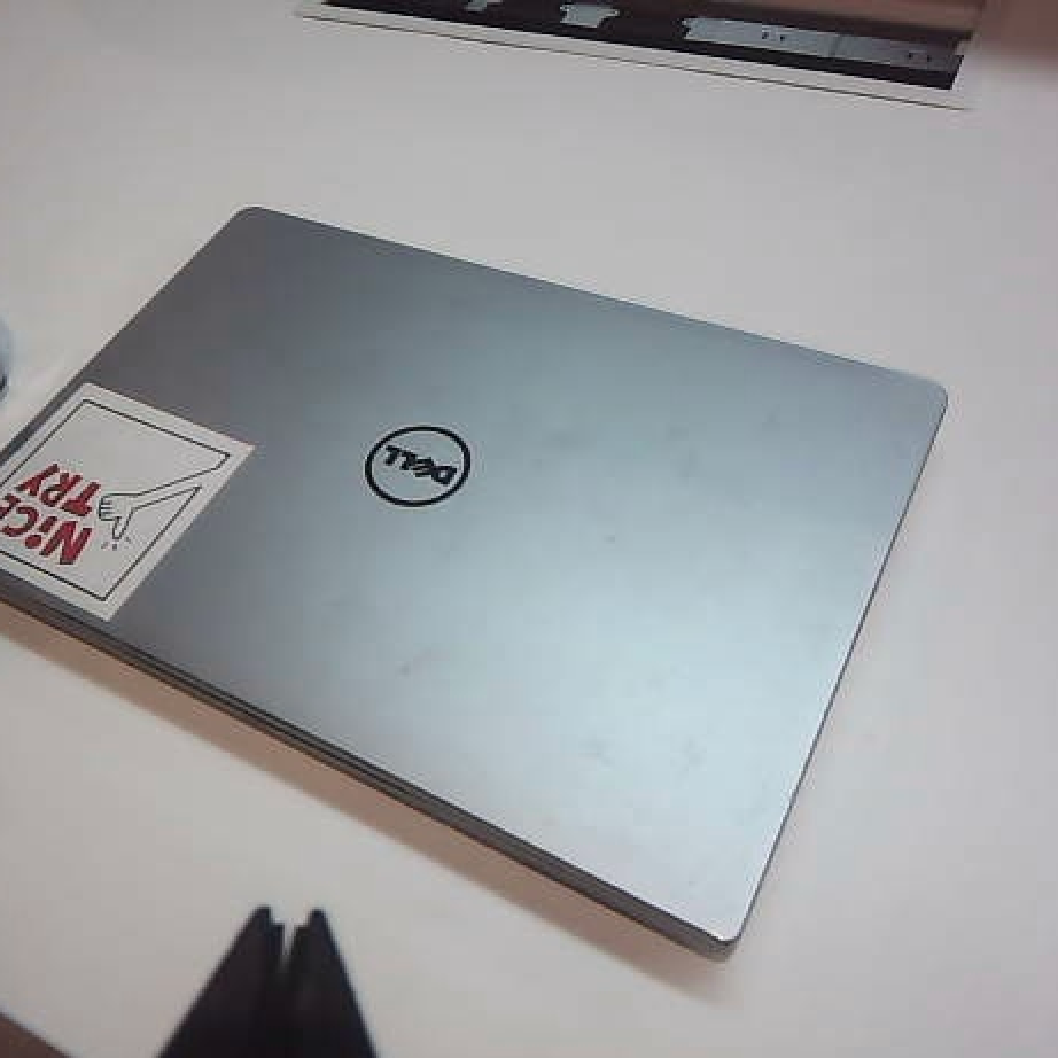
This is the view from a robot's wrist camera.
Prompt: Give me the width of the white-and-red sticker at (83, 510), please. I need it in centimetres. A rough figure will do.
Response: 9 centimetres

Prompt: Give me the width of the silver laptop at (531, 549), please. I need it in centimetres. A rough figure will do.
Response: 32 centimetres

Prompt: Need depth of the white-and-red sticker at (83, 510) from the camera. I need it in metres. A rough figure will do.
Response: 0.40 metres

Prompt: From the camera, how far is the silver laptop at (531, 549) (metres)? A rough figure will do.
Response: 0.36 metres

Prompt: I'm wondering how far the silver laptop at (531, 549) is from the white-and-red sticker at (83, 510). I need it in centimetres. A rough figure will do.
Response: 17 centimetres

